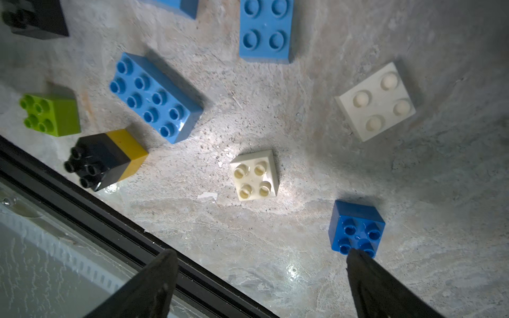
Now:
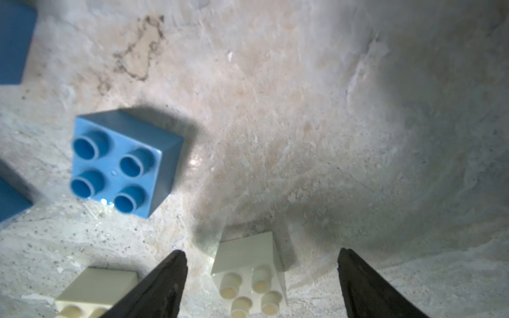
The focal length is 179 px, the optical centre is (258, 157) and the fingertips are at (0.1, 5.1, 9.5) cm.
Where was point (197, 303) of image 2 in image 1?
[323, 171]
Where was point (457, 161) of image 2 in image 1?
out of view
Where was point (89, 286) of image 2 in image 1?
[246, 157]
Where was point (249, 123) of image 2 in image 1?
out of view
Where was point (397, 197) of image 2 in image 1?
out of view
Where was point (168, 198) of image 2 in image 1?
[289, 68]
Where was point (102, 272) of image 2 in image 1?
[249, 154]
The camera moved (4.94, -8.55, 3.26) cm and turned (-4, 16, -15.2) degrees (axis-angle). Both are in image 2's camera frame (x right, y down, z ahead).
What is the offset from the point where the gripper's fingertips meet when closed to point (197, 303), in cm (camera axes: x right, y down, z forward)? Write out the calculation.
In image 1: (323, 171)
Lens distortion: small
Corrected for the turn = (323, 171) rotated by (4, -16, 15.2) degrees = (267, 167)
Shift in y = 167 − 303 = -136 px
Pixels from centre = 167 − 157 = 10 px
Depth = (focal length × move down − pixels from centre × move ahead) ÷ shift = (179 × (-8.55) − 10 × 3.26) ÷ (-136) = (-1530.45 − 32.6) ÷ (-136) = -1563.05 ÷ (-136) = 11.5 cm
Right of the camera ≈ -4.0 cm
Down from the camera ≈ 8.8 cm
Offset = (right, down, depth) − fingertips = (-4.0, 8.8, 11.5) − (0.1, 5.1, 9.5) = (-4.1, 3.7, 2.0) cm
Between the fingers? no
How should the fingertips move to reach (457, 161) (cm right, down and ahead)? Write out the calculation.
In image 1: out of view, so can't triangulate
Estimated depth ≈ 8.7 cm
Right of the camera = (x − centre x) × depth ÷ focal length = (457 − 258) × 8.7 ÷ 179 = 9.7 cm
Down from the camera = (y − centre y) × depth ÷ focal length = (161 − 157) × 8.7 ÷ 179 = 0.2 cm
Offset = (right, down, depth) − fingertips = (9.7, 0.2, 8.7) − (0.1, 5.1, 9.5) = (9.6, -4.9, -0.8) cm
Between the fingers? no
